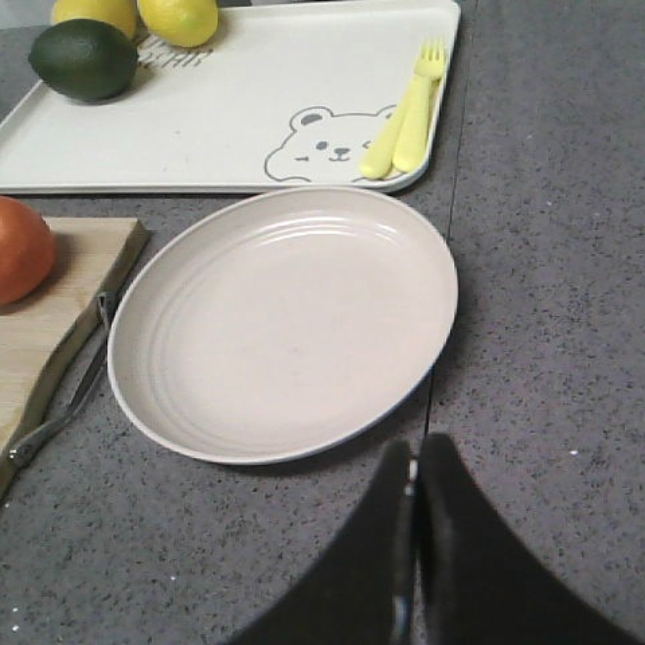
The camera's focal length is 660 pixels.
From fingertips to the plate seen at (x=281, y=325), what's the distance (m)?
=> 0.29 m
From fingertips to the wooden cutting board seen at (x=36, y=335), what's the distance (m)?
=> 0.37 m
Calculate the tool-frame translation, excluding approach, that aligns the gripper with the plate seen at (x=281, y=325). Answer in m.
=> 0.08 m left, 0.08 m down
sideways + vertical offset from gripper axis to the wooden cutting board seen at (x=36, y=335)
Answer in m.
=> 0.23 m left, 0.09 m down
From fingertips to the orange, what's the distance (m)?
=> 0.37 m
